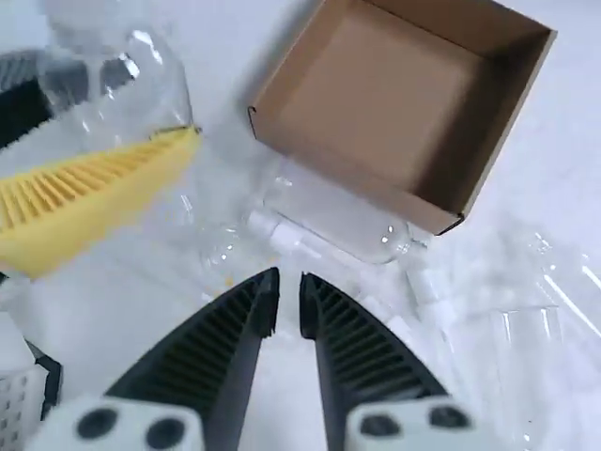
Need depth of the surface at (410, 131) from the camera.

331 mm

Please tell me the depth of the box at (404, 104) as seen from the camera.

336 mm

Which is the closer of the two, the surface at (315, 289) or the surface at (407, 164)?

The surface at (315, 289)

Need depth of the surface at (59, 308) from the camera.

296 mm

